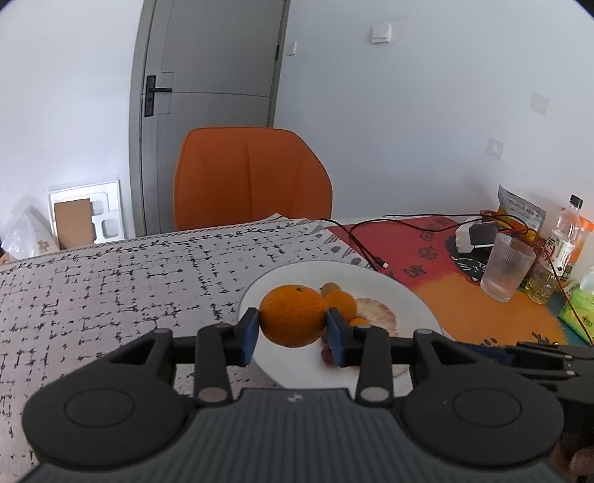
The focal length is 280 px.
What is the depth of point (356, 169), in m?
1.11
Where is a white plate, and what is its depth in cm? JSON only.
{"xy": [300, 368], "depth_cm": 23.3}
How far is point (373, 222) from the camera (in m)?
0.61
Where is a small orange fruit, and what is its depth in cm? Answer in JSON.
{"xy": [291, 311], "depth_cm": 13.0}
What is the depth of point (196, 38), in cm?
113.4
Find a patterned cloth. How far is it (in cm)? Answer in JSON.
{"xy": [69, 307], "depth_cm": 24.1}
